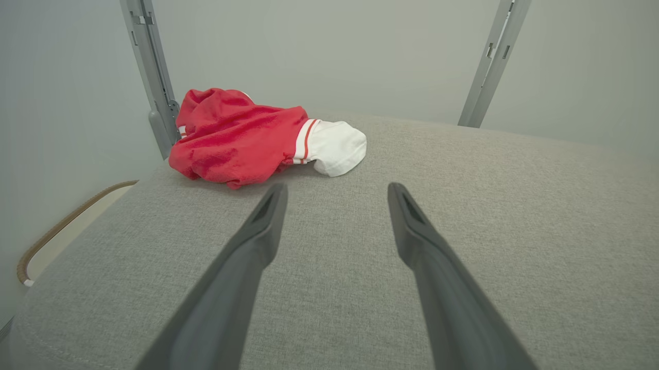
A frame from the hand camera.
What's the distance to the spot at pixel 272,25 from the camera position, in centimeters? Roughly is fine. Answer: about 71 cm
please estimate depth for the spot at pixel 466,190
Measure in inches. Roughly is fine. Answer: about 12 in
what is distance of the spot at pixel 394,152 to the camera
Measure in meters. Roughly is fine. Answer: about 0.37 m
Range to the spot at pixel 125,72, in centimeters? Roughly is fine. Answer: about 63 cm
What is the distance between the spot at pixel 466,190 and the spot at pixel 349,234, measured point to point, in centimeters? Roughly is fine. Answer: about 16 cm
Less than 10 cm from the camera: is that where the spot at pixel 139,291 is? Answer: no
